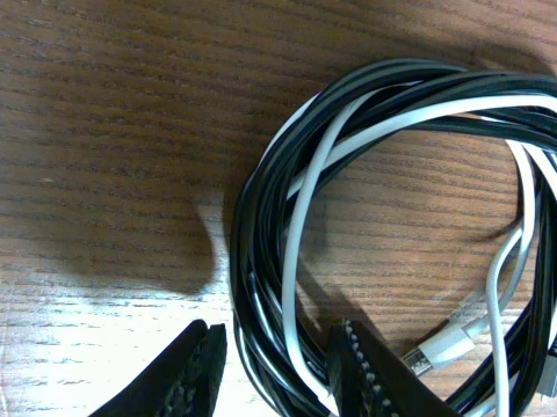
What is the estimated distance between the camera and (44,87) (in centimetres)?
8.1

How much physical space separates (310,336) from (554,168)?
0.093m

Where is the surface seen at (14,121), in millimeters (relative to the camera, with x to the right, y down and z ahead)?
(-58, -19, 82)

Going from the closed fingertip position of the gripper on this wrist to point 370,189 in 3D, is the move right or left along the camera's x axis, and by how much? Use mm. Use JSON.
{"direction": "right", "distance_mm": 29}

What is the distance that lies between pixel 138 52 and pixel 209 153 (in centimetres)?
2.8

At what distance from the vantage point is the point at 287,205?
0.322 ft

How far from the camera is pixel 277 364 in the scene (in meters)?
0.103

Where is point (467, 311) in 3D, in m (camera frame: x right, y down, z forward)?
(0.071, 0.039, 0.141)

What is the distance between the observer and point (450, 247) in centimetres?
12.9

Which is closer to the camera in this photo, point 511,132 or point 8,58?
point 8,58

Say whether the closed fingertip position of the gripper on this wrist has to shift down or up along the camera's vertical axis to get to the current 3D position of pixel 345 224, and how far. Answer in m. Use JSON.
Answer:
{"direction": "up", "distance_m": 0.029}

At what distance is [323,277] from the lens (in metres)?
0.118

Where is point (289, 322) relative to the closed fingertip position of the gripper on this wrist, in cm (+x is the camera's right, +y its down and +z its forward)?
(0.4, -0.5, 0.1)

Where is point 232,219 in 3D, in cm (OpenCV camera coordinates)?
(-1.2, 0.3, 10.1)

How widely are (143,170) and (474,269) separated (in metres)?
0.117

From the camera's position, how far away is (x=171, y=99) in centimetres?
8.9

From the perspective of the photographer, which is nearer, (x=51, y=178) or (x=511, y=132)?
(x=51, y=178)

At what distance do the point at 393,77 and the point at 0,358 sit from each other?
0.125m

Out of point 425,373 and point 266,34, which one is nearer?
point 266,34

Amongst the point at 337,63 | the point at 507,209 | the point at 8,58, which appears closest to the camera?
the point at 8,58

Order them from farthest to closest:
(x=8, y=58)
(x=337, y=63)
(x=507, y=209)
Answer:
1. (x=507, y=209)
2. (x=337, y=63)
3. (x=8, y=58)

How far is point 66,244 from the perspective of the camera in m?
0.093

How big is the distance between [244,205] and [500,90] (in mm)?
75

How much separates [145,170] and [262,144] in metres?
0.030

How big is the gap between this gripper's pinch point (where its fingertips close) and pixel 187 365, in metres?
0.031

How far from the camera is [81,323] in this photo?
0.100m

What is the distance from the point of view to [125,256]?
0.098 meters
